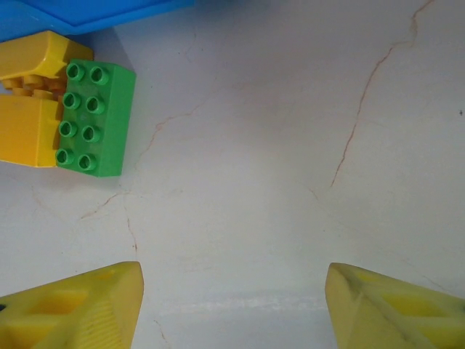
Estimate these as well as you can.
Compute the displacement from the fingertips to the translucent blue plastic tray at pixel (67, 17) in the end-effector frame.
3.4 inches to the left; 3.1 inches up; 3.7 inches forward
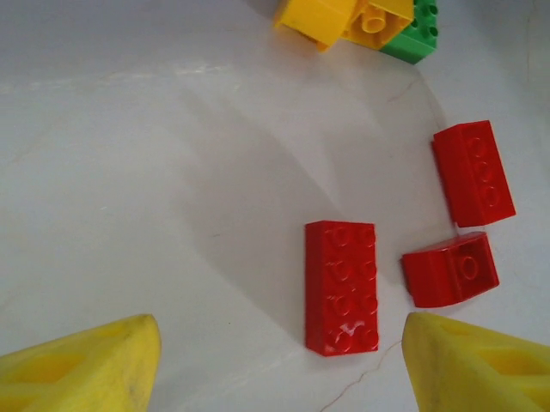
Compute the displacement from the fingertips to the green brick in the end-effector frame.
3.3 inches to the right; 2.9 inches up; 6.5 inches forward
